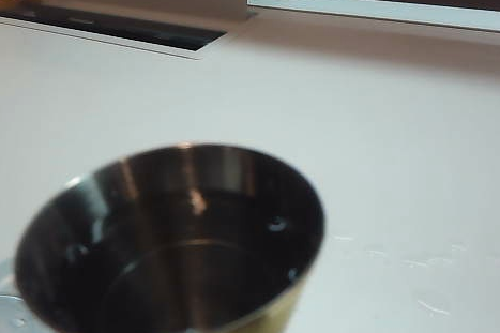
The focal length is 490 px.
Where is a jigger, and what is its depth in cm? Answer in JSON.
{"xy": [167, 262], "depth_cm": 8.8}
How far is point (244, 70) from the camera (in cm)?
40.6
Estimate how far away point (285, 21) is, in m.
0.493
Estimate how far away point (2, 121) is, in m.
0.373
